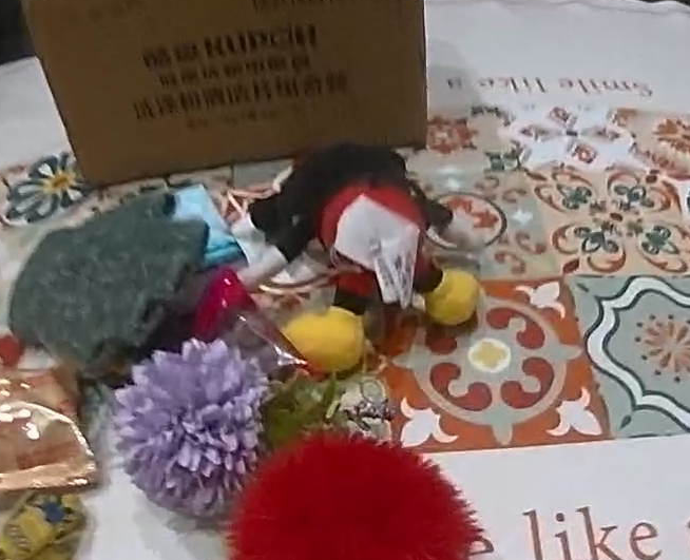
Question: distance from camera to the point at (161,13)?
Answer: Around 34.9 centimetres

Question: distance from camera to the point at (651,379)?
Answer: Around 27.0 centimetres

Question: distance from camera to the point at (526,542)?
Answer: Around 22.0 centimetres

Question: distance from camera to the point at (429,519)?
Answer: Around 17.3 centimetres

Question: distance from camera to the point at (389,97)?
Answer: Around 39.7 centimetres

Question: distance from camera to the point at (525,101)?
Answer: Around 46.9 centimetres

